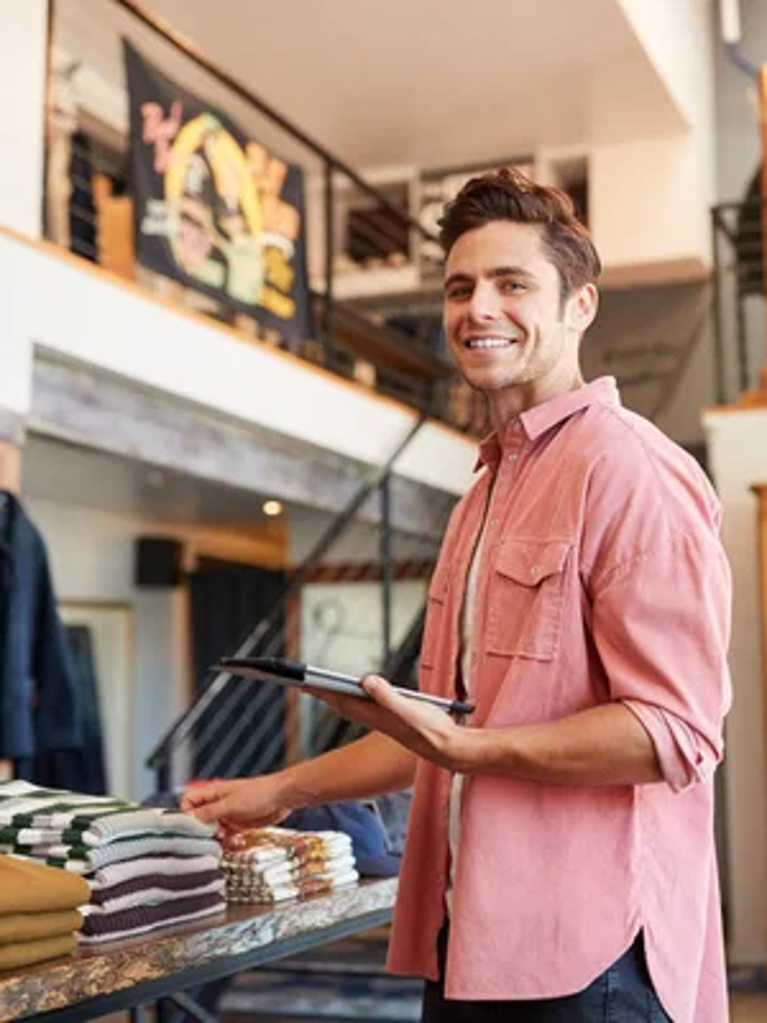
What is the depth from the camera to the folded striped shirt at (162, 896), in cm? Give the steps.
Edges: (81, 907), (224, 885)
Actual size across the line of sight ~ 17.4 cm
Size in the image = sqrt((224 - 81)**2 + (907 - 885)**2) = 145 px
Focal length ~ 1470 px
Depth = focal length * actual size / size in the image = 1470 * 17.4 / 145 = 176.4 cm
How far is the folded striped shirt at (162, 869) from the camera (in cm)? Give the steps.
Edges: (88, 879), (221, 857)
Actual size across the line of sight ~ 16.3 cm
Size in the image = sqrt((221 - 88)**2 + (879 - 857)**2) = 135 px
Depth = focal length * actual size / size in the image = 1470 * 16.3 / 135 = 177.5 cm
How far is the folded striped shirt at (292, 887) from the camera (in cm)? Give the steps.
Edges: (226, 894), (358, 882)
Actual size across the line of sight ~ 18.3 cm
Size in the image = sqrt((358 - 226)**2 + (894 - 882)**2) = 133 px
Depth = focal length * actual size / size in the image = 1470 * 18.3 / 133 = 202.3 cm
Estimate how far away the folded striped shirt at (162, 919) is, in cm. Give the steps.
Edges: (81, 929), (224, 906)
Actual size across the line of sight ~ 17.4 cm
Size in the image = sqrt((224 - 81)**2 + (929 - 906)**2) = 145 px
Depth = focal length * actual size / size in the image = 1470 * 17.4 / 145 = 176.4 cm
